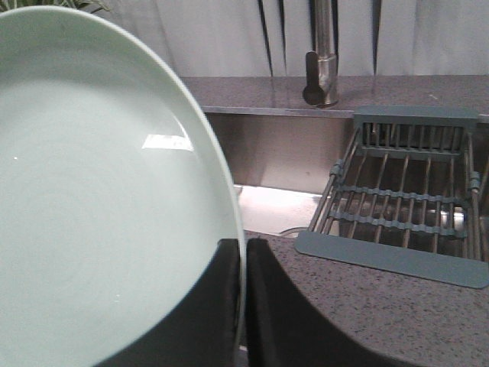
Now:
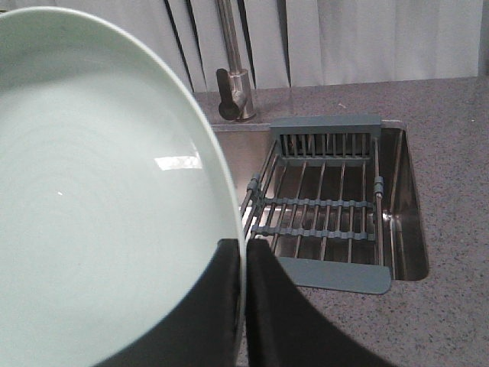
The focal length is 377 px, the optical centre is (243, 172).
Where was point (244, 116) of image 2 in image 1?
[327, 102]
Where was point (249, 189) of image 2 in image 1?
[332, 174]
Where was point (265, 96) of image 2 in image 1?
[348, 83]
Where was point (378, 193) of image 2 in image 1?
[474, 189]
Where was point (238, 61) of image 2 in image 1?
[327, 45]
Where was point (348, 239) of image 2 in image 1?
[434, 234]
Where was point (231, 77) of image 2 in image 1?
[319, 61]
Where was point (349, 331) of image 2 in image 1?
[444, 320]
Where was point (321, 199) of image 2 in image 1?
[404, 191]
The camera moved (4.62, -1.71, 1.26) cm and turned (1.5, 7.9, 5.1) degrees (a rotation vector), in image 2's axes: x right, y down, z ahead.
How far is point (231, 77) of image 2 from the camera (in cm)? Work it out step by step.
Same point in image 1: (319, 61)
Lens distortion: small
Without the rotation = (319, 61) rotated by (-1.5, -7.9, -5.1) degrees = (256, 69)
Shift in x = 256 - 231 = 25 px
Pixels from centre = 256 - 243 = 13 px
Depth = (focal length × move right - pixels from centre × move ahead) / shift = (377 × 4.62 - 13 × 1.26) / 25 = (1741.74 - 16.38) / 25 = 1725.36 / 25 = 69.0 cm
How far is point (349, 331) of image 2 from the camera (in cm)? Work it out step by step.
Same point in image 1: (444, 320)
Lens distortion: small
Without the rotation = (444, 320) rotated by (-1.5, -7.9, -5.1) degrees = (395, 306)
Shift in x = 395 - 349 = 46 px
Pixels from centre = 395 - 243 = 152 px
Depth = (focal length × move right - pixels from centre × move ahead) / shift = (377 × 4.62 - 152 × 1.26) / 46 = (1741.74 - 191.52) / 46 = 1550.22 / 46 = 33.7 cm
